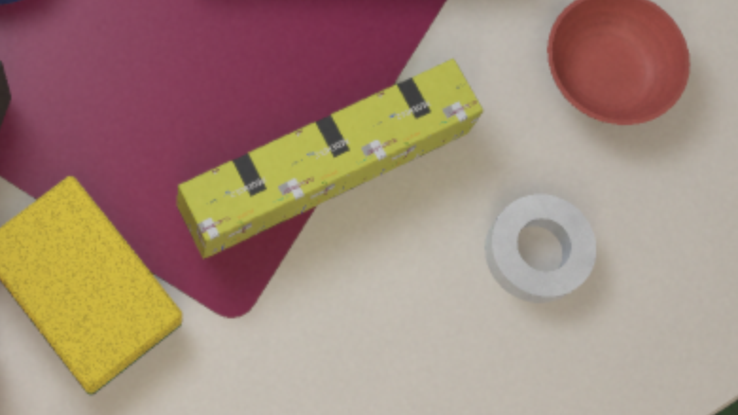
Q1. Roughly how far is pixel <53, 338> from pixel <180, 309> in the actual scene, in cm?
A1. ~7.3 centimeters.

Q2. Roughly how far is pixel <114, 46> from pixel <159, 302> in the actual scene, in cm?
A2. ~16.9 centimeters.

Q3. Roughly how far is pixel <125, 332> from pixel <93, 338> in the actual scene, in cm?
A3. ~1.8 centimeters.

Q4. Along the viewing direction, how far away is pixel <114, 46>, in cm?
A4. ~88.0 centimeters.

Q5. what is distance of pixel <159, 302> to the camera
I need it in cm.
A5. ~81.8 centimeters.

Q6. Work out how far pixel <93, 338> is from the camera's viewpoint. I need it in cm.
A6. ~80.7 centimeters.

